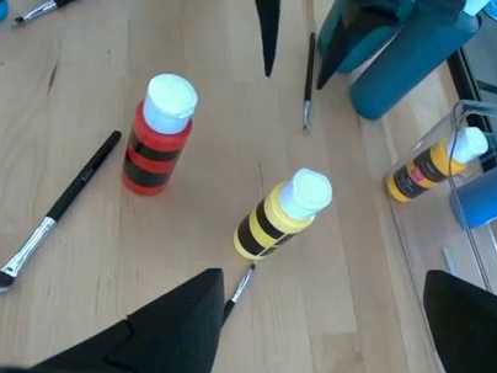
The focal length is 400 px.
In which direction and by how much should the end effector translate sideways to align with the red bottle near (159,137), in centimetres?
From here, 8.8 centimetres to the left.

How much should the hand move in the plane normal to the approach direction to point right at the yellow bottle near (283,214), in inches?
The in-plane displacement from the gripper axis to the yellow bottle near (283,214) amounts to 0.6 inches to the left and 1.2 inches down.

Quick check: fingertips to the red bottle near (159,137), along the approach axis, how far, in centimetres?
That'd be 13.9 centimetres.

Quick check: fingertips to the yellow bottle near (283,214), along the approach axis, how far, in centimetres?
Close to 14.1 centimetres.

